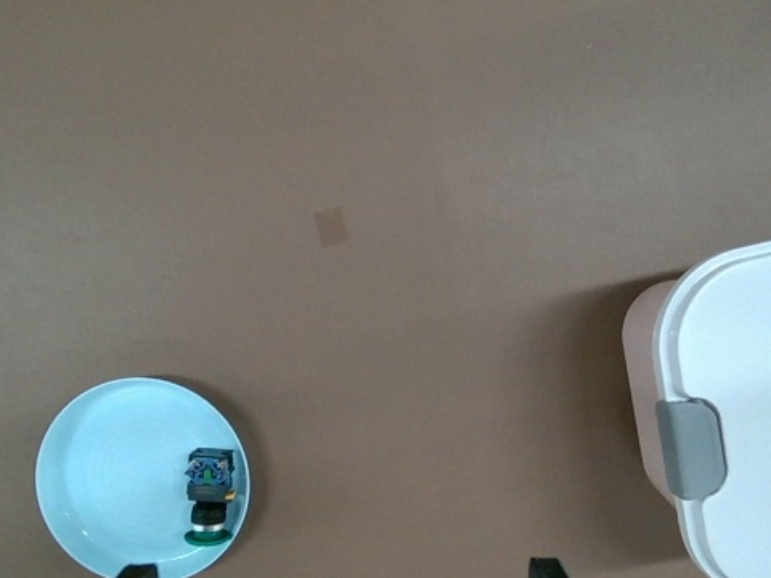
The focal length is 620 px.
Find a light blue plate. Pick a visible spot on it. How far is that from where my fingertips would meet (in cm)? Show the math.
Where the fingertips would meet: at (348, 571), depth ~ 16.4 cm
Light blue plate: at (116, 448), depth ~ 54.7 cm
Ahead = object depth - fingertip depth = 54.7 - 16.4 = 38.3 cm
Right of the fingertips ~ -22.9 cm
Down from the fingertips ~ 3.7 cm
Distance = sqrt(ahead**2 + right**2 + down**2) = sqrt(38.3**2 + (-22.9)**2 + 3.7**2) = 44.8 cm
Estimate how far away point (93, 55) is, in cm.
51.8
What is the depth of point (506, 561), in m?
0.562
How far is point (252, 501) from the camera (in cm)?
55.5
